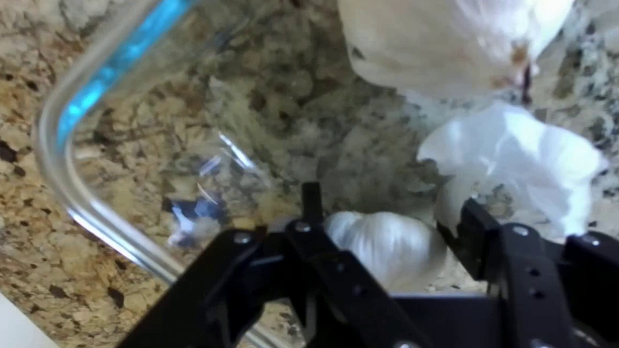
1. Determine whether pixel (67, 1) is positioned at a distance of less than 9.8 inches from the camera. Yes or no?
Yes.
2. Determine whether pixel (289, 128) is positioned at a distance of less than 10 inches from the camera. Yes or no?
Yes.
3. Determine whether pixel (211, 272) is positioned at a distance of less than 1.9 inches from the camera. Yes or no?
No.
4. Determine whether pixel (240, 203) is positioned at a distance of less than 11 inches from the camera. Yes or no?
Yes.
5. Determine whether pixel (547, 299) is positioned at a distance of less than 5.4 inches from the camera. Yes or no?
Yes.
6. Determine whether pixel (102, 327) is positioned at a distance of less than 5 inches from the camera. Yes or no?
No.
